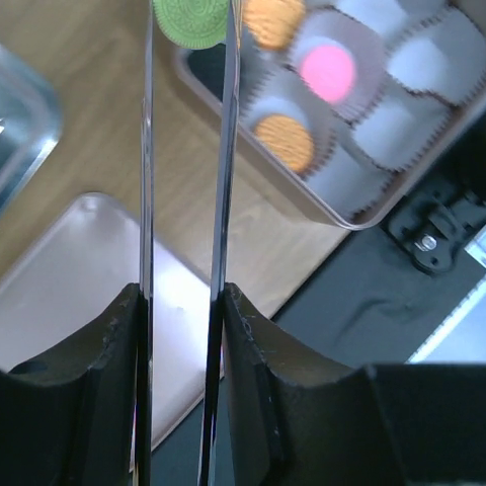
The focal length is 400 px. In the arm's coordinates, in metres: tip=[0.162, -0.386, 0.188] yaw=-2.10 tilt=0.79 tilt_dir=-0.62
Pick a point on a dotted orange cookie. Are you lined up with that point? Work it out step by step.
Dotted orange cookie: at (282, 136)
Where the gripper would land if lowered vertically: (164, 247)
Error right in the picture ~ 0.091 m
Error up in the picture ~ 0.086 m
Picture right, in the arm's axes = (cos(yaw), sin(yaw)) = (cos(-2.10), sin(-2.10)) = (-0.505, -0.863)
Picture up, in the arm's axes = (-sin(yaw), cos(yaw)) = (0.863, -0.505)
Move = error right * picture right + error up * picture up = 0.091 * (-0.505, -0.863) + 0.086 * (0.863, -0.505) = (0.028, -0.122) m
New position = tip + move = (0.162, -0.386) + (0.028, -0.122) = (0.190, -0.508) m
Length of the move = sqrt(0.028**2 + (-0.122)**2) = 0.125 m
Lined up (within 0.02 m)? 0.125 >= 0.02, so no
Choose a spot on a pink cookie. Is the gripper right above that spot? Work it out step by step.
Pink cookie: at (328, 71)
Where the gripper would land if lowered vertically: (164, 247)
Error right in the picture ~ 0.129 m
Error up in the picture ~ 0.137 m
Picture right, in the arm's axes = (cos(yaw), sin(yaw)) = (cos(-2.10), sin(-2.10)) = (-0.505, -0.863)
Picture up, in the arm's axes = (-sin(yaw), cos(yaw)) = (0.863, -0.505)
Move = error right * picture right + error up * picture up = 0.129 * (-0.505, -0.863) + 0.137 * (0.863, -0.505) = (0.053, -0.181) m
New position = tip + move = (0.162, -0.386) + (0.053, -0.181) = (0.215, -0.567) m
Length of the move = sqrt(0.053**2 + (-0.181)**2) = 0.189 m
Lined up (within 0.02 m)? 0.189 >= 0.02, so no
